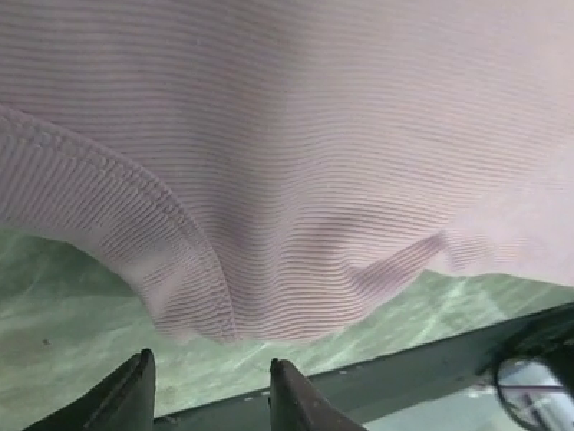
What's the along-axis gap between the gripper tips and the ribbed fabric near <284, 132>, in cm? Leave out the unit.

3.3

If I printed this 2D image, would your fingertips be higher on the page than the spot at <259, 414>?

yes

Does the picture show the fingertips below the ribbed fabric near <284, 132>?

yes

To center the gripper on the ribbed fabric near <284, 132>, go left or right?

right

